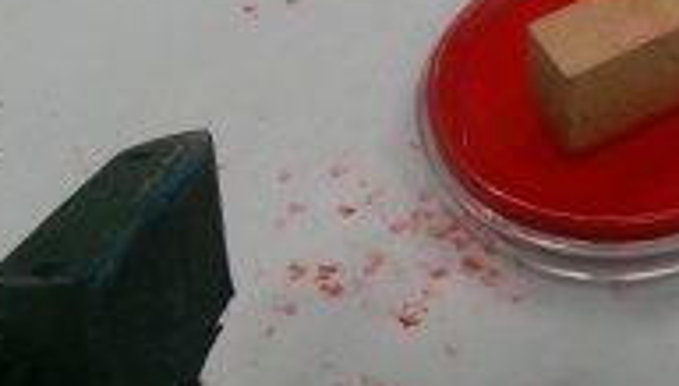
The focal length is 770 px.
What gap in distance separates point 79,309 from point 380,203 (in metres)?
0.100

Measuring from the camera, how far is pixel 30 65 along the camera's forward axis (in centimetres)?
22.7

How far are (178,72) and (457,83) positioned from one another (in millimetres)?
82

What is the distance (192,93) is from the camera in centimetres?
20.3

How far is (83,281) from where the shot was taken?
73 millimetres

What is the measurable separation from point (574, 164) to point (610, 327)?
1.23 inches

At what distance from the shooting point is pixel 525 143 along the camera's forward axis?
0.149 metres

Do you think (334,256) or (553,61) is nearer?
(553,61)

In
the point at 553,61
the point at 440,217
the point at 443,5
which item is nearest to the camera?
the point at 553,61

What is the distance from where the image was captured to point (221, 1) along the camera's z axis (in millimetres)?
222

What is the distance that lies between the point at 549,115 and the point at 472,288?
0.037 metres

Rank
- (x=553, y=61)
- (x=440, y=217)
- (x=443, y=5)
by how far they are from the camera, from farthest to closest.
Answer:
(x=443, y=5), (x=440, y=217), (x=553, y=61)

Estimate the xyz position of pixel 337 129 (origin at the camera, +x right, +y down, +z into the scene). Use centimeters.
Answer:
(0.0, -1.5, 18.2)

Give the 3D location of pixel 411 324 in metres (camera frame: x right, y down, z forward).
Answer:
(0.014, 0.025, 0.148)

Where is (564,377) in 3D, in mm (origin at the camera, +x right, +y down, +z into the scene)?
(40, 33, 133)

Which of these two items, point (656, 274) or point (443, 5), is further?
point (443, 5)

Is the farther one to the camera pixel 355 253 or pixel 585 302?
pixel 355 253

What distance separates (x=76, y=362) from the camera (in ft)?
0.244

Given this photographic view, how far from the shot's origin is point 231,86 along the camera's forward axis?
20.1 cm

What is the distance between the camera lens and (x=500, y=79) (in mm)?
161

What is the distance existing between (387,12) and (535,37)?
75 mm

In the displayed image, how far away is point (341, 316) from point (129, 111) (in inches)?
3.43

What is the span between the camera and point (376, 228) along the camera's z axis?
163 millimetres
